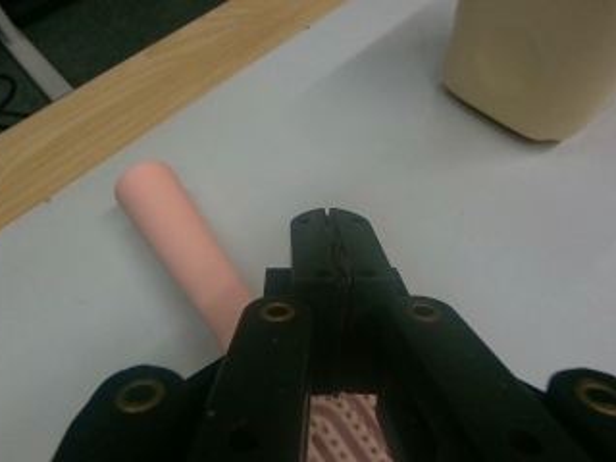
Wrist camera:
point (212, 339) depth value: 7 in
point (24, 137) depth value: 11 in
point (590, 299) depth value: 7 in
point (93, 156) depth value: 10 in
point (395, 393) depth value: 3 in
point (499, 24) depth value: 8 in
